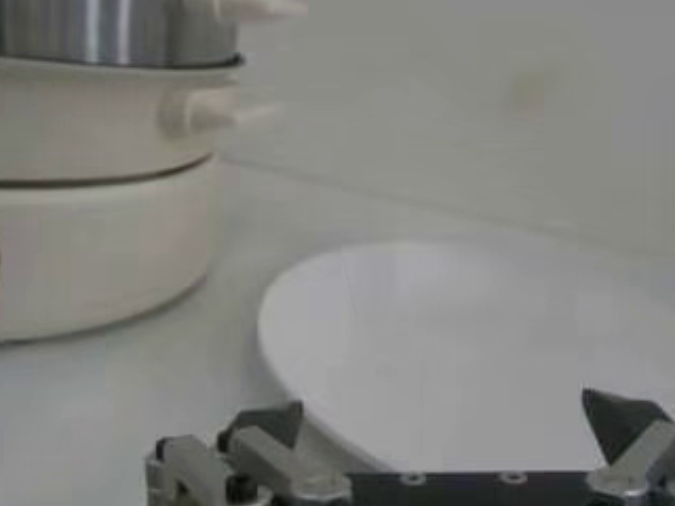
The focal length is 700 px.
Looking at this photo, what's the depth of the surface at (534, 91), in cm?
69.0 centimeters
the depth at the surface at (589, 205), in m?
0.713 meters
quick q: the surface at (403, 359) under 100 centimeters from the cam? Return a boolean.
true
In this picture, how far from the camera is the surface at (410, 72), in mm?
715 millimeters
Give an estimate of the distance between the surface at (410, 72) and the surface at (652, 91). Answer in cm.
24.6 centimeters
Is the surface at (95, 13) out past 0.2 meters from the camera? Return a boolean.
true
